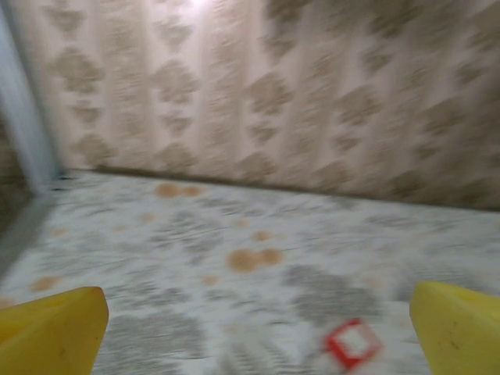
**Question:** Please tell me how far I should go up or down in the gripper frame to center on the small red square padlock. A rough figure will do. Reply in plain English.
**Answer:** Roughly 0.22 metres down.

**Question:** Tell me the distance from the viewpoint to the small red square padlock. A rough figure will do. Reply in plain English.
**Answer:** Somewhere near 0.32 metres.

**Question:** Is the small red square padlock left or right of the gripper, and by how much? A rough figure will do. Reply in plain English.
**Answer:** Roughly 0.11 metres right for the small red square padlock.

